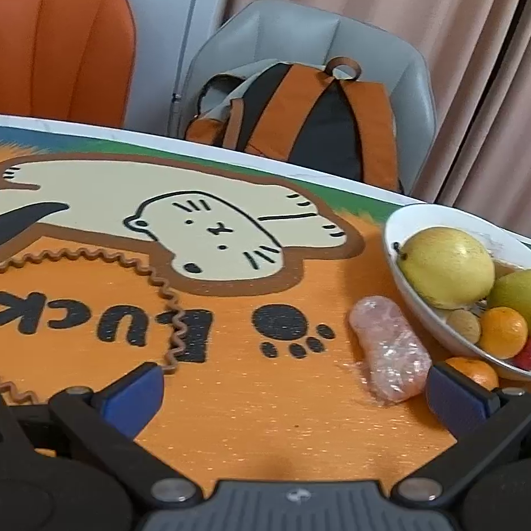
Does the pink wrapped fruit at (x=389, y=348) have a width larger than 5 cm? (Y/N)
N
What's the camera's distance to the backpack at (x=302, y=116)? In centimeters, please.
65.3 cm.
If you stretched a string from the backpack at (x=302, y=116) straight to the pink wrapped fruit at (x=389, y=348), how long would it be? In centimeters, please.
~50.2 cm
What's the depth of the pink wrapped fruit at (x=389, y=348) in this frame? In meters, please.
0.248 m.
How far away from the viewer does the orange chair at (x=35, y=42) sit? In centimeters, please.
It's roughly 68.9 cm from the lens.
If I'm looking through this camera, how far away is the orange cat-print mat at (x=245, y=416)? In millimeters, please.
Estimated at 206 mm.
